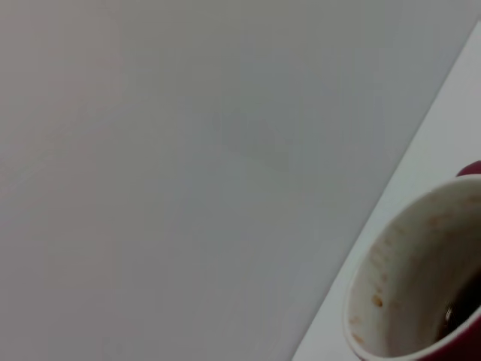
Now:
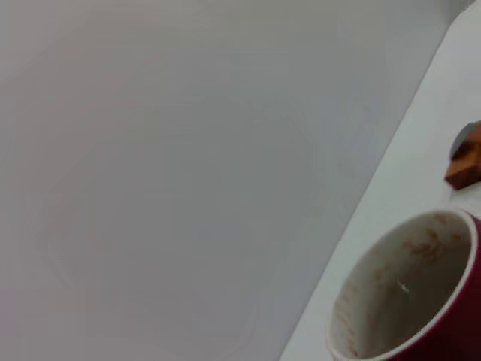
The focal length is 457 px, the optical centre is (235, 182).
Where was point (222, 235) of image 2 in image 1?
[318, 76]
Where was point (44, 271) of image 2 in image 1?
[154, 107]
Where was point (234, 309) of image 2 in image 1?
[331, 150]
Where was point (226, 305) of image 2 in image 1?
[323, 146]
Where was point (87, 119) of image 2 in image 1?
out of view
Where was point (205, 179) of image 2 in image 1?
[300, 17]
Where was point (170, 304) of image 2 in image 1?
[270, 143]
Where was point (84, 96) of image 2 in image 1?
out of view
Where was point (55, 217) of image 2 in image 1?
[158, 56]
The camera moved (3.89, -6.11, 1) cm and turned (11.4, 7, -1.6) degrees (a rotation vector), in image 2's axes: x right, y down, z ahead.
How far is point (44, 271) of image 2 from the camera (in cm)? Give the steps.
In image 1: (154, 107)
Lens distortion: small
With the camera's turn undone = (154, 107) rotated by (-11.4, -7, 1.6) degrees = (97, 195)
Shift in y = 195 - 271 = -76 px
Pixels from centre = 195 - 182 = 13 px
Depth = (focal length * move down - pixels from centre * move ahead) / shift = (457 * (-6.11) - 13 * 1) / (-76) = (-2792.27 - 13) / (-76) = -2805.27 / (-76) = 36.9 cm
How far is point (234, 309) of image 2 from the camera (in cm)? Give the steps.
In image 1: (331, 150)
Lens distortion: small
With the camera's turn undone = (331, 150) rotated by (-11.4, -7, 1.6) degrees = (274, 243)
Shift in y = 243 - 309 = -66 px
Pixels from centre = 243 - 182 = 61 px
Depth = (focal length * move down - pixels from centre * move ahead) / shift = (457 * (-6.11) - 61 * 1) / (-66) = (-2792.27 - 61) / (-66) = -2853.27 / (-66) = 43.2 cm
